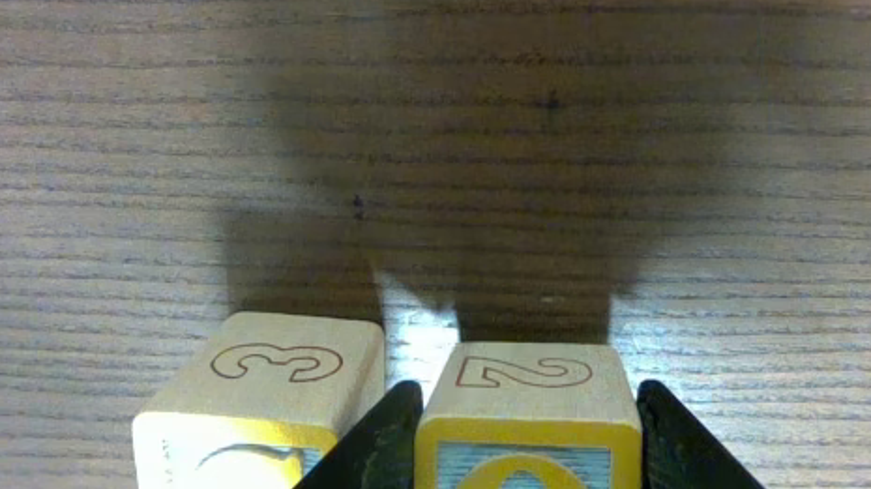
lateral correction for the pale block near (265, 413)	Left
